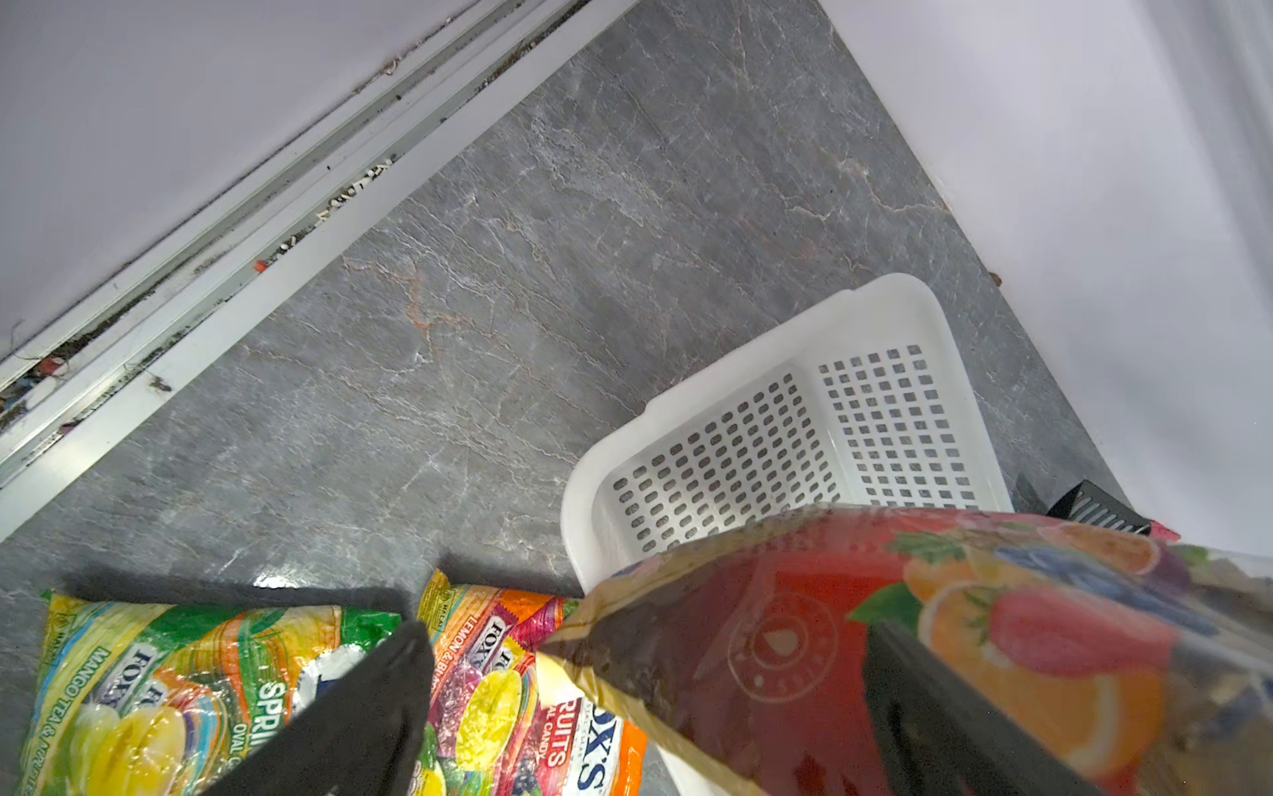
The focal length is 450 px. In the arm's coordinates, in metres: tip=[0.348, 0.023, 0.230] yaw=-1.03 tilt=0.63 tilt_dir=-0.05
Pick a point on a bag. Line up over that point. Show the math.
Bag: pixel (170, 686)
Spot straight below the gripper: (517, 489)
Error right in the picture ≈ -0.166 m
Error up in the picture ≈ -0.076 m
Picture right, in the arm's axes = (cos(yaw), sin(yaw)) = (cos(-1.03), sin(-1.03)) = (0.515, -0.857)
Picture up, in the arm's axes = (-sin(yaw), cos(yaw)) = (0.857, 0.515)
Move = error right × picture right + error up × picture up = -0.166 × (0.515, -0.857) + (-0.076) × (0.857, 0.515) = (-0.151, 0.103) m
Goal = tip + move = (0.348, 0.023) + (-0.151, 0.103) = (0.197, 0.126) m
Length of the move = √((-0.151)² + 0.103²) = 0.183 m
Lined up already (within 0.02 m)? 0.183 ≥ 0.02, so no
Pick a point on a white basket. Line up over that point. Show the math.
White basket: pixel (833, 412)
Spot straight below the gripper: (517, 489)
Error right in the picture ≈ 0.250 m
Error up in the picture ≈ 0.046 m
Picture right, in the arm's axes = (cos(yaw), sin(yaw)) = (cos(-1.03), sin(-1.03)) = (0.515, -0.857)
Picture up, in the arm's axes = (-sin(yaw), cos(yaw)) = (0.857, 0.515)
Move = error right × picture right + error up × picture up = 0.250 × (0.515, -0.857) + 0.046 × (0.857, 0.515) = (0.168, -0.191) m
Goal = tip + move = (0.348, 0.023) + (0.168, -0.191) = (0.516, -0.168) m
Length of the move = √(0.168² + (-0.191)²) = 0.254 m
Lined up already (within 0.02 m)? 0.254 ≥ 0.02, so no
